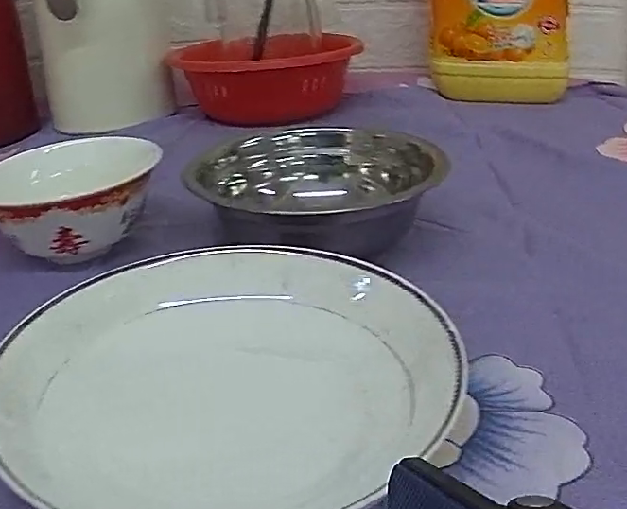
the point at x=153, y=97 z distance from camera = 25.6 inches
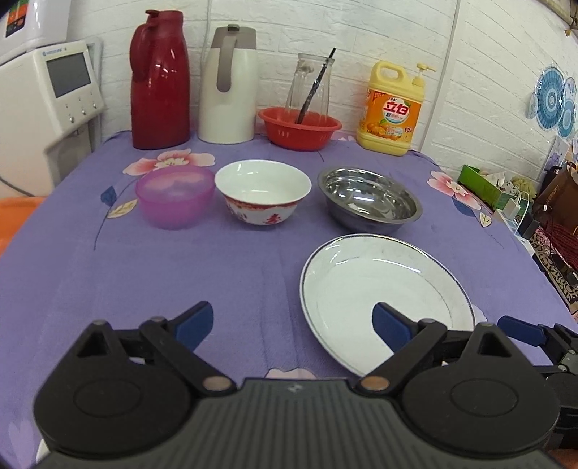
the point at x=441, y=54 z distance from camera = 22.0 inches
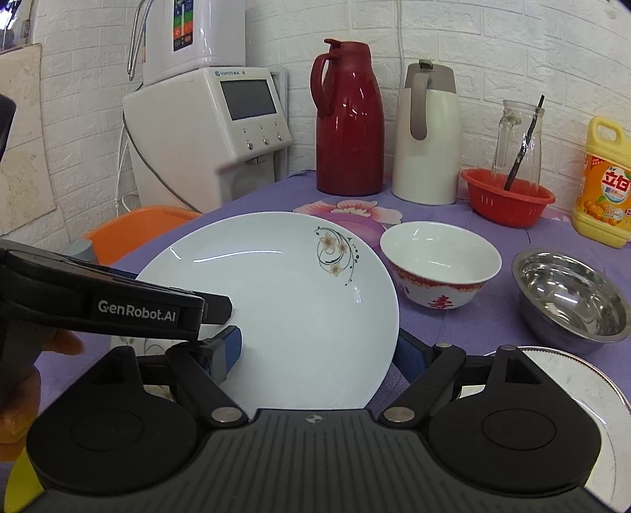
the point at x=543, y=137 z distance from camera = 16.8 inches
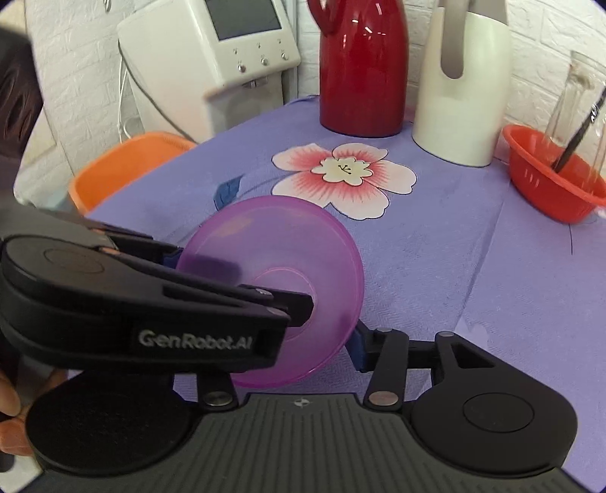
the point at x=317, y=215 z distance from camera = 4.9 inches
